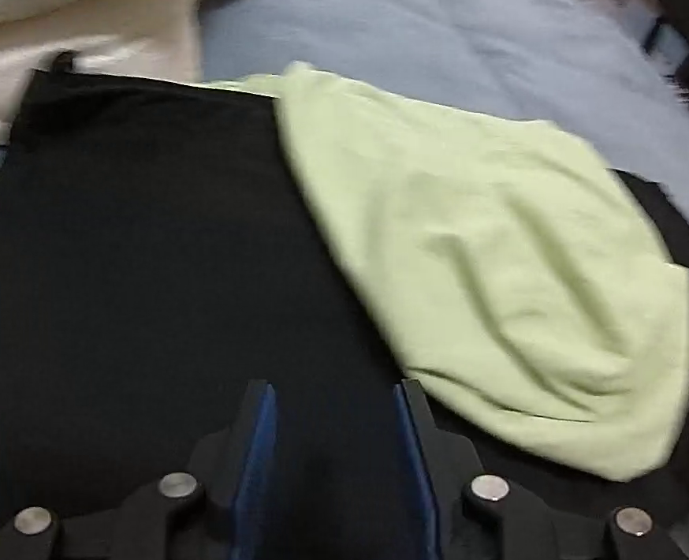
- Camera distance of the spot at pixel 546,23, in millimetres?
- 599 millimetres
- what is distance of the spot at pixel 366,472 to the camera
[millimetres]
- 190 millimetres
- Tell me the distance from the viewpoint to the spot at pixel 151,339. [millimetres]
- 189 millimetres
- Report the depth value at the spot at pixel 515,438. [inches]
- 7.6 inches
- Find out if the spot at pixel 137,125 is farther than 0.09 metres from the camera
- yes
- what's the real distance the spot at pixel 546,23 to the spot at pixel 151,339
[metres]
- 0.686 metres
